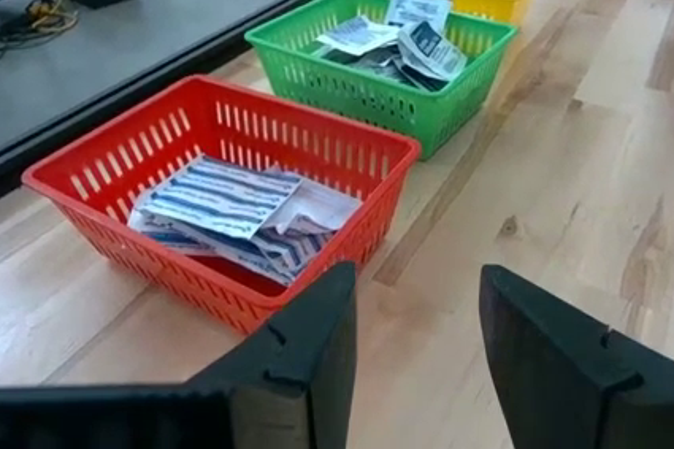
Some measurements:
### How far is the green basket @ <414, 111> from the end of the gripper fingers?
208 millimetres

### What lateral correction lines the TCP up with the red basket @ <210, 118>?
109 millimetres to the left

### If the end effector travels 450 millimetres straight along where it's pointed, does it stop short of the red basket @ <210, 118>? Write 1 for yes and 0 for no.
0

